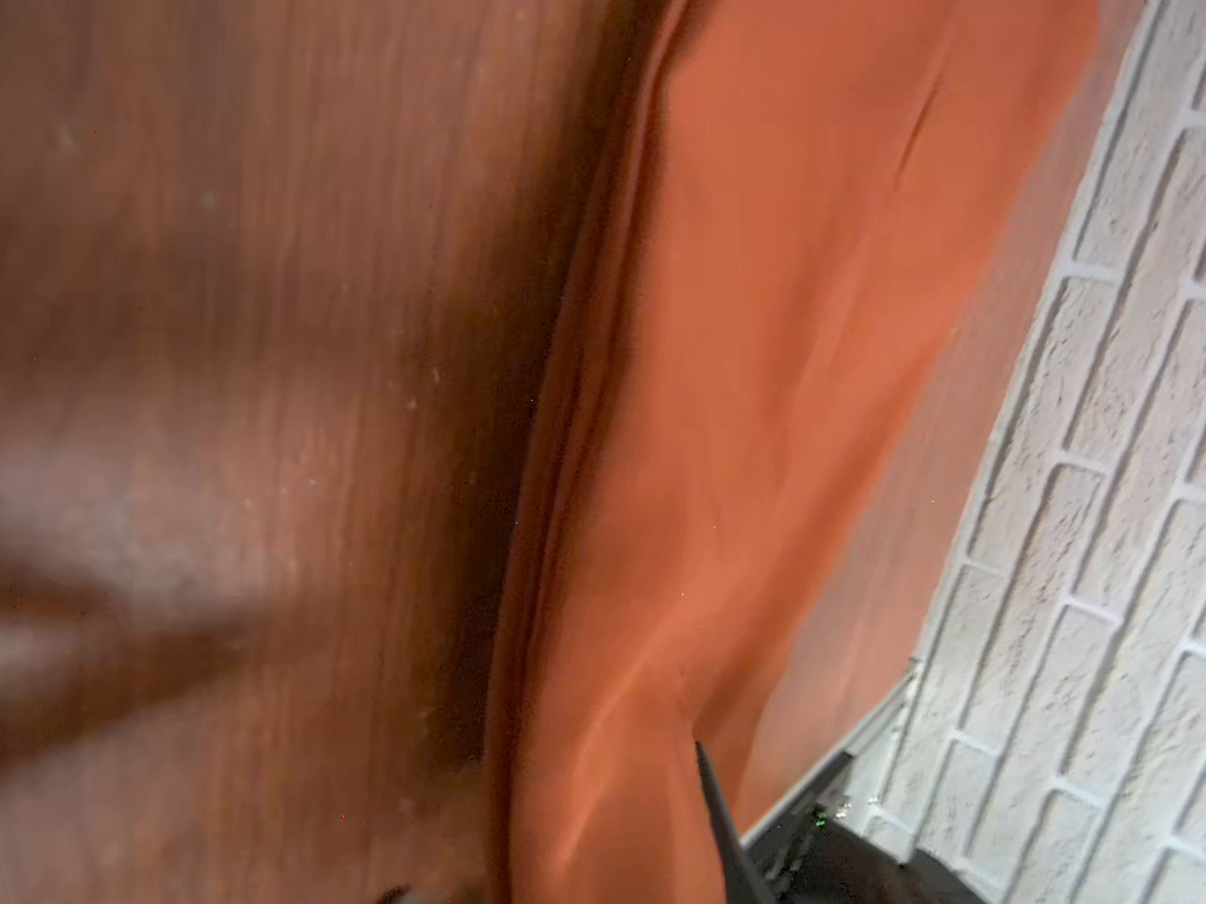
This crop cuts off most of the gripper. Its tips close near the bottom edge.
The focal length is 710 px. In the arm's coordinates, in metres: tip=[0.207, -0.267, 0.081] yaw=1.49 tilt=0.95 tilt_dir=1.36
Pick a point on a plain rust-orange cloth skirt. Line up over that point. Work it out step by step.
Plain rust-orange cloth skirt: pixel (872, 41)
Going straight down, the gripper lands at: (351, 669)
Error right in the image: about 0.149 m
Error up in the image: about 0.088 m
Image right, in the arm's axes = (cos(yaw), sin(yaw)) = (cos(1.49), sin(1.49)) = (0.081, 0.997)
Image up, in the arm's axes = (-sin(yaw), cos(yaw)) = (-0.997, 0.081)
Move = error right * image right + error up * image up = 0.149 * (0.081, 0.997) + 0.088 * (-0.997, 0.081) = (-0.076, 0.156) m
Target = tip + move = (0.207, -0.267) + (-0.076, 0.156) = (0.131, -0.111) m
Distance to move = sqrt((-0.076)^2 + 0.156^2) = 0.174 m
Already lined up (within 0.02 m)? 0.174 >= 0.02, so no
